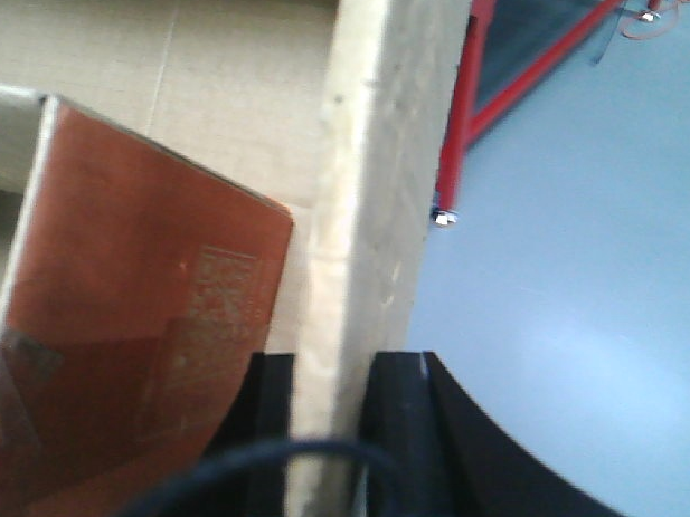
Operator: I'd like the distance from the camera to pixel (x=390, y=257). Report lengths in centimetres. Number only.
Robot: 13.5
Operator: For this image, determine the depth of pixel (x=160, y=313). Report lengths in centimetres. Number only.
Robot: 18.7
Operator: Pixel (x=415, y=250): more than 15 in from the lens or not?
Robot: No
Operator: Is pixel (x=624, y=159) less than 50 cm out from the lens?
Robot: No
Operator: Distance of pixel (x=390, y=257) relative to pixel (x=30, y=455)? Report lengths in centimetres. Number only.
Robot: 10.7
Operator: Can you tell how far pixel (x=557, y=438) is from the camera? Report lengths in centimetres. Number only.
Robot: 106.2
